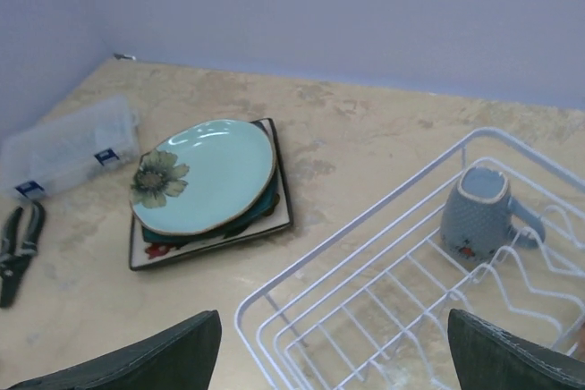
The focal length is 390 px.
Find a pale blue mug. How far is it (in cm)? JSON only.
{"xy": [477, 230], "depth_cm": 36.3}
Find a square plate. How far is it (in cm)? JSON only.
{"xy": [150, 255], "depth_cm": 48.2}
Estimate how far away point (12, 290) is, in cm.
49.9
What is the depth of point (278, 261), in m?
0.47
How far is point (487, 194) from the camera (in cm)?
34.4
